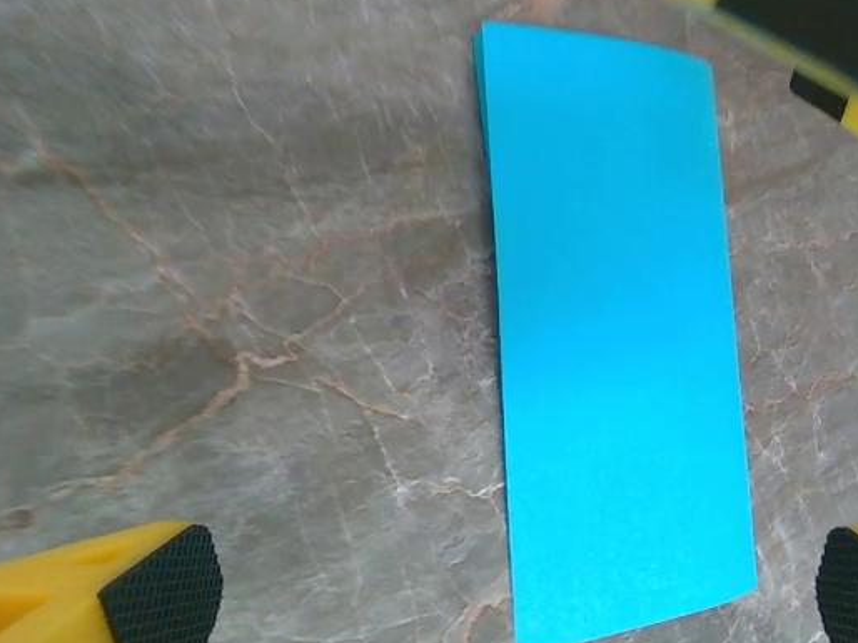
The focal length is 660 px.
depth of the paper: 215 mm.
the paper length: 194 mm.
